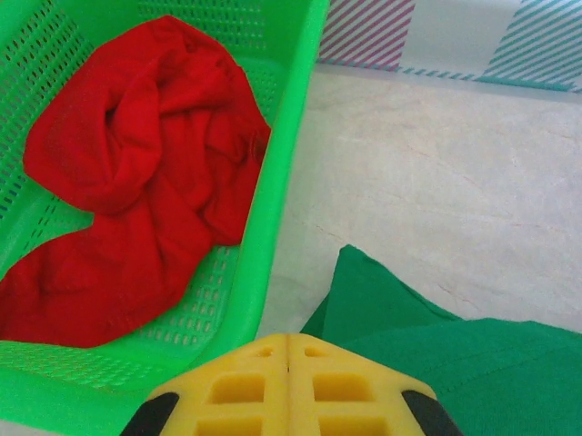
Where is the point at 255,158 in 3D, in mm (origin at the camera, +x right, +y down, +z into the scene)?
(-25, -51, 299)

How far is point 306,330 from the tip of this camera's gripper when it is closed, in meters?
0.17

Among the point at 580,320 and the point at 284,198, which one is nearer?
the point at 284,198

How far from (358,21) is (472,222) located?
22.4 centimetres

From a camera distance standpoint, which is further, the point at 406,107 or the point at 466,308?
the point at 406,107

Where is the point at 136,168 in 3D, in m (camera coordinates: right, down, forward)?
(-0.104, -0.035, 0.248)

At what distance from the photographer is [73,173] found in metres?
0.26

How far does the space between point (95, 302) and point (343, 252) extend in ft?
0.60

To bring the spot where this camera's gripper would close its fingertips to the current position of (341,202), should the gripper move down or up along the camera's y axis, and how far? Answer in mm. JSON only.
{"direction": "up", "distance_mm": 49}

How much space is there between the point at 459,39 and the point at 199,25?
0.840 feet

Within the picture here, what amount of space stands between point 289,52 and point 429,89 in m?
0.14

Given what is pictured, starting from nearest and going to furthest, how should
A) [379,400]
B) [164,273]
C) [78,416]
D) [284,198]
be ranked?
[379,400] → [78,416] → [284,198] → [164,273]

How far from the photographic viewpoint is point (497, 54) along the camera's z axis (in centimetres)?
34.9

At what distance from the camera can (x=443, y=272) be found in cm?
26.8

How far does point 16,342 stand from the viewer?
234mm

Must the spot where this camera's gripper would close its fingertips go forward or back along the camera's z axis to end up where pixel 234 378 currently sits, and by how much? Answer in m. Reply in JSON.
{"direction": "back", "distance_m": 0.023}

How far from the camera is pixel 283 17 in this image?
0.32 metres

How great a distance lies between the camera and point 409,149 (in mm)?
322

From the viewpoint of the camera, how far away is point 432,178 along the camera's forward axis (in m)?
0.31

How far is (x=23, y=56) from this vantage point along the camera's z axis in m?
0.29

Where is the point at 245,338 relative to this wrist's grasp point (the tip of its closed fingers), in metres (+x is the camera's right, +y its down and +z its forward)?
(-0.019, 0.019, 0.068)

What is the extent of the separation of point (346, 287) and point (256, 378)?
19.6cm

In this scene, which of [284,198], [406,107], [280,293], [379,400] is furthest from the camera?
[406,107]

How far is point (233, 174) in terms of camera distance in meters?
0.29

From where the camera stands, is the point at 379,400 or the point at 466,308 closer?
the point at 379,400

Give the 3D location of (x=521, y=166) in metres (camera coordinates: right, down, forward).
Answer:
(0.205, -0.046, 0.307)

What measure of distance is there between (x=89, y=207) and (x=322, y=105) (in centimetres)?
22.6
